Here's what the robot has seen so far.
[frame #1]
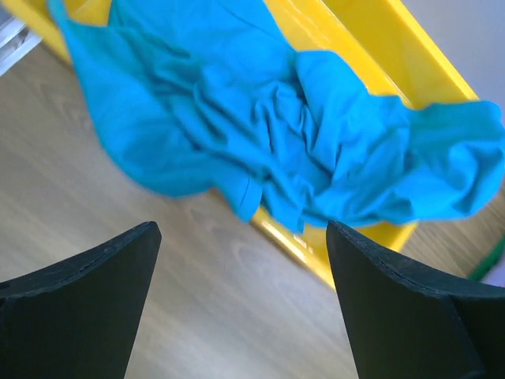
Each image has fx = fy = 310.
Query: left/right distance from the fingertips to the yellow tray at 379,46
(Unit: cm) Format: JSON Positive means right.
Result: {"right_cm": 14.1}
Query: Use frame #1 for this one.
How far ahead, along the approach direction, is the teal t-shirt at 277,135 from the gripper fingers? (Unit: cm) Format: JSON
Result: {"estimate_cm": 11.5}
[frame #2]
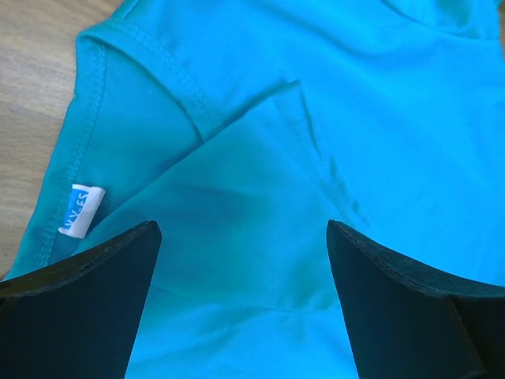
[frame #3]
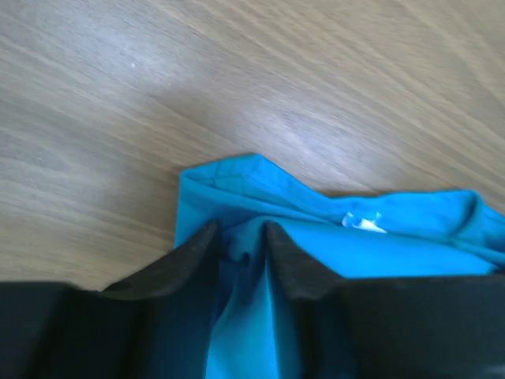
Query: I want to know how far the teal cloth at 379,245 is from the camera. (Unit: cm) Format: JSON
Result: {"estimate_cm": 17.9}
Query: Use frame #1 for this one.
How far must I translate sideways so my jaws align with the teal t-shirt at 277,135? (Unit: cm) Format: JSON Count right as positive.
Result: {"right_cm": 2.5}
